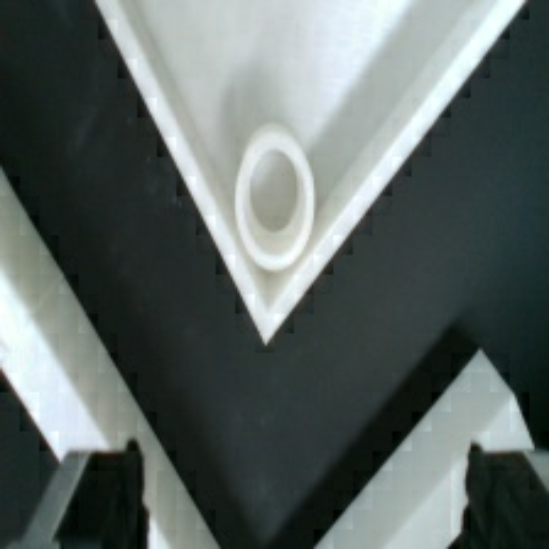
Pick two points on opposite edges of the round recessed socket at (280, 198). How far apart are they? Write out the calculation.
True size ≈ 3.2 cm
Opposite edges: (236, 198), (314, 198)
Size in the image = 314 - 236 = 78 px
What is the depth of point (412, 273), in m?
0.195
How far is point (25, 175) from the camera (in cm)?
17.9
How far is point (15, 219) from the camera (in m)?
0.172
